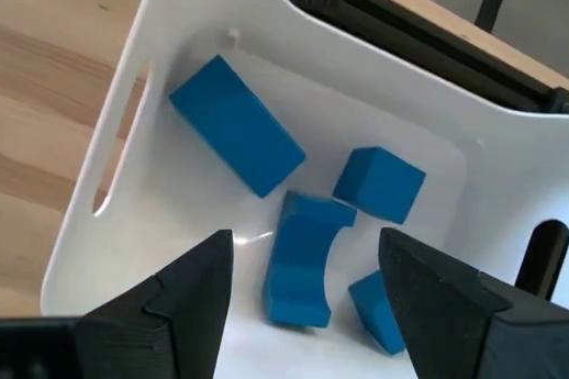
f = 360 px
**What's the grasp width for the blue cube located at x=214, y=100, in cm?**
Around 2.9 centimetres across.

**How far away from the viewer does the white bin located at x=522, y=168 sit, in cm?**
It's about 18.3 centimetres away.

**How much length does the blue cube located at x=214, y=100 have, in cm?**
around 6.0 centimetres

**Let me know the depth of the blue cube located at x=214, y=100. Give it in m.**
That's 0.155 metres.

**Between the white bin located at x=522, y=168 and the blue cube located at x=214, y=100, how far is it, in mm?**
Best guess: 159 millimetres.

